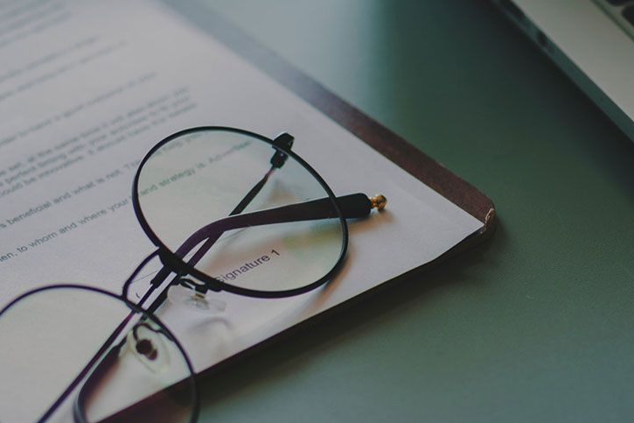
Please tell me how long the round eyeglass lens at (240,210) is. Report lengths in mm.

49 millimeters

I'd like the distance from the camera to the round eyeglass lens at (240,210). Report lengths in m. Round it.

0.27 meters

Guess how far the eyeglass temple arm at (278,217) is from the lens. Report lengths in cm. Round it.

27 centimeters

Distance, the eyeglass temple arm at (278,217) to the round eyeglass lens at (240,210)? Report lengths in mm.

9 millimeters

